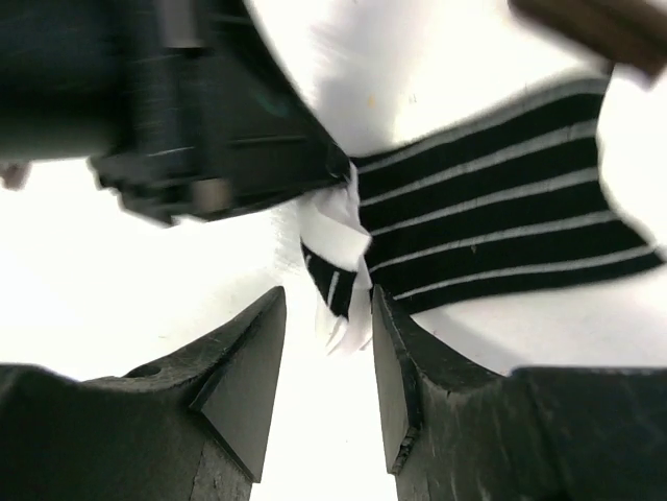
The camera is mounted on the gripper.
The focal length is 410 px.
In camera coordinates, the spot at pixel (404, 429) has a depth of 0.074 m.
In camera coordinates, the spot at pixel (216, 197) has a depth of 0.117 m.
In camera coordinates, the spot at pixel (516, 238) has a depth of 0.174 m.
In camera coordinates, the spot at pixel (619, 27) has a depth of 0.155 m.
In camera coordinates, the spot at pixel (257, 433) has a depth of 0.106 m.
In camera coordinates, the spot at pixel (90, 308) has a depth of 0.273 m.
